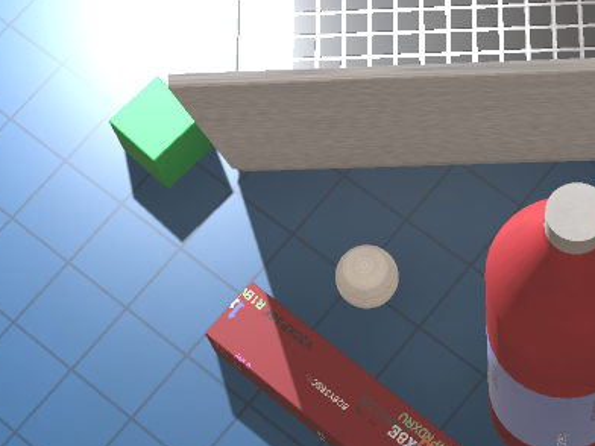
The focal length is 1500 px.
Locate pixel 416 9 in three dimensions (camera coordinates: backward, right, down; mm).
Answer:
(-1099, 87, -155)

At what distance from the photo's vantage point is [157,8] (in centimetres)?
114.2

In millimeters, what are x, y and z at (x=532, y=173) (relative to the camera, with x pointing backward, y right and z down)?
(-1049, 164, -35)

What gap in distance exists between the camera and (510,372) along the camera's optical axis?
82.4cm

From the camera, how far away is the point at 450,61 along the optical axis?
1079mm

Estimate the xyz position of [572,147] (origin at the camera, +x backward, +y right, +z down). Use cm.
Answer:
(-101.1, 18.6, -5.1)

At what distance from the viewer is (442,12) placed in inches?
43.08

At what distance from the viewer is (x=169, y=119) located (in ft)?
3.440

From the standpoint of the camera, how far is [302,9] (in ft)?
3.642

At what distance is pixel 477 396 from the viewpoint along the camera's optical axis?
98.9cm

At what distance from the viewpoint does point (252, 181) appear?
1074 millimetres

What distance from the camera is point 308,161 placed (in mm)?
1049
